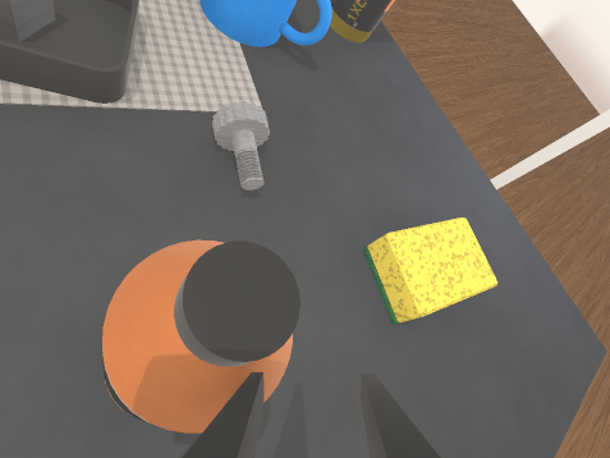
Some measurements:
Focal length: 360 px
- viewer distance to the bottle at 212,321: 3in
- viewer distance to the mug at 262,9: 11in
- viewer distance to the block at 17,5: 8in
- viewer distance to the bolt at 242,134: 10in
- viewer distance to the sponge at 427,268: 10in
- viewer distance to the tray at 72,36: 9in
